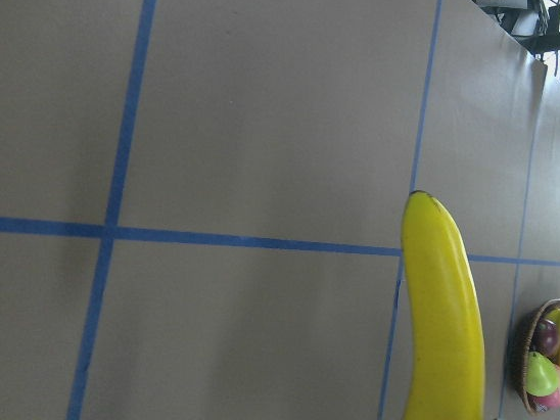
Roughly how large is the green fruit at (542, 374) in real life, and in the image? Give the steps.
Real span: about 7.3 cm
Edges: (542, 355), (542, 395)
Apparent span = 395 - 355 = 40 px
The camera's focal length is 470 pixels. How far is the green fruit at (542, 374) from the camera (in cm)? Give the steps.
Distance = focal length * real span / apparent span = 470 * 7.3 / 40 = 85.8 cm
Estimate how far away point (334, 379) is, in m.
0.553
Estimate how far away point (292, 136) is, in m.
0.486
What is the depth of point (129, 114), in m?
0.364
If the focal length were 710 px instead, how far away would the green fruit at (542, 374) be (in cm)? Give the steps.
Distance = focal length * real span / apparent span = 710 * 7.3 / 40 = 129.6 cm
